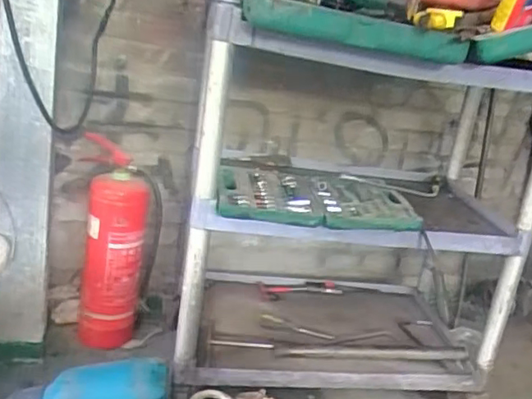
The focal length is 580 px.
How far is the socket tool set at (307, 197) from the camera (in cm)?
113.0
